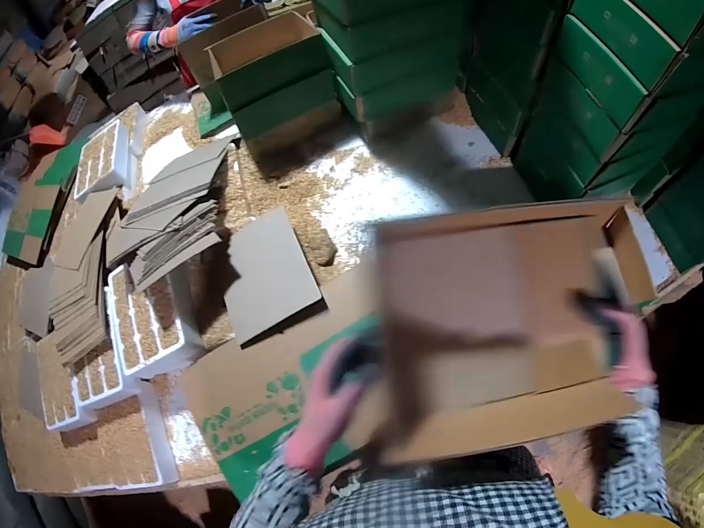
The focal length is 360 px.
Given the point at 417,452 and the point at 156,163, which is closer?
the point at 417,452

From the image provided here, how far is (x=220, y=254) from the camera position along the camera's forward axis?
705 millimetres

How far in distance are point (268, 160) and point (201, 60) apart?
0.350m

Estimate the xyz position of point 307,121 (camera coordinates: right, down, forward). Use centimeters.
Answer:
(-11.4, -34.5, 81.6)

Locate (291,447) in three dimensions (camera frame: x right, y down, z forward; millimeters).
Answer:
(-72, 201, 355)

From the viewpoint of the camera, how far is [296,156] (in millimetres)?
861

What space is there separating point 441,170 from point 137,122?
1.000 m

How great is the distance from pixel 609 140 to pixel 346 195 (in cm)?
55.7

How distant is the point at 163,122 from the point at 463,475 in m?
1.238

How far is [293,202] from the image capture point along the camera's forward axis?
2.650ft

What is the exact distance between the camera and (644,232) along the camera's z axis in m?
0.667

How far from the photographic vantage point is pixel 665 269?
2.015 ft

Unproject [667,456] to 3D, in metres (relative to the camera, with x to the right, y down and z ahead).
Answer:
(0.963, 0.622, 0.660)

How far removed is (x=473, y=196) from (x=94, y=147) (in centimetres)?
110.1

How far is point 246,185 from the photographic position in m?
0.805

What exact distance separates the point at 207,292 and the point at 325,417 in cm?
44.1

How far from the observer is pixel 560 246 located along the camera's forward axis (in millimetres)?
332

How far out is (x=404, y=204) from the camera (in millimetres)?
775

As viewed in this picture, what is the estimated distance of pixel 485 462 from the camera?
0.411m
